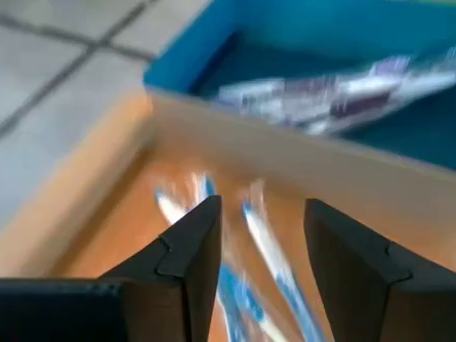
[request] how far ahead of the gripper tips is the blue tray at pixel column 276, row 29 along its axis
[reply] 28.7 centimeters.
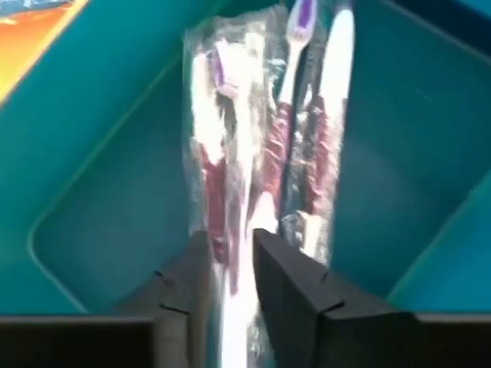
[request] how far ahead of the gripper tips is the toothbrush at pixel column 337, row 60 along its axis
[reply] 6.7 centimeters.
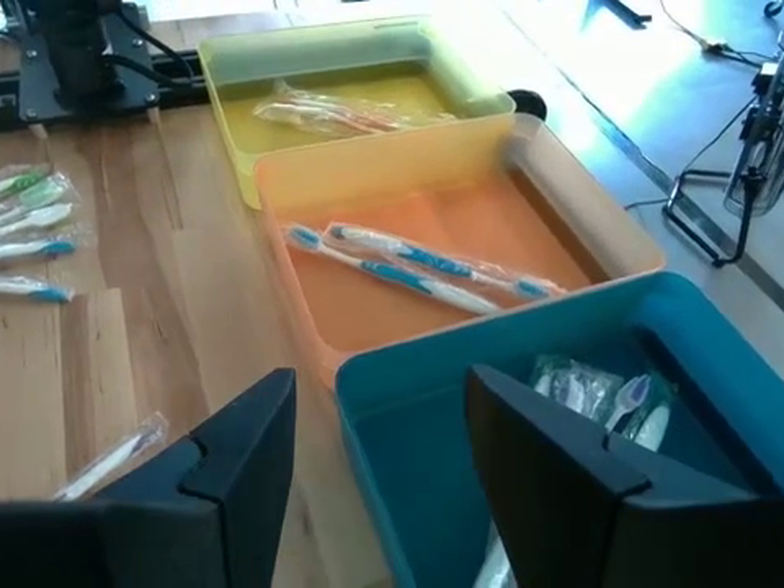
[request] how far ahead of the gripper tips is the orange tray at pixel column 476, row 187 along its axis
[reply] 39.6 centimeters.
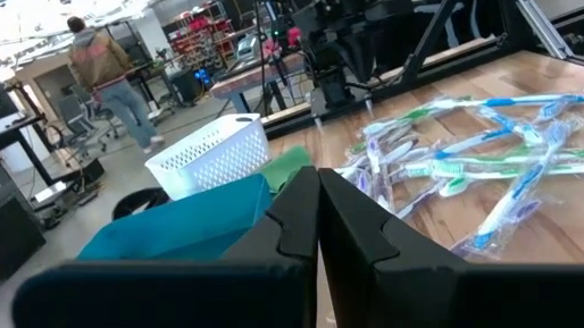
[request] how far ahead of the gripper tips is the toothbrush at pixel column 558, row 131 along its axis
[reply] 26.6 centimeters.
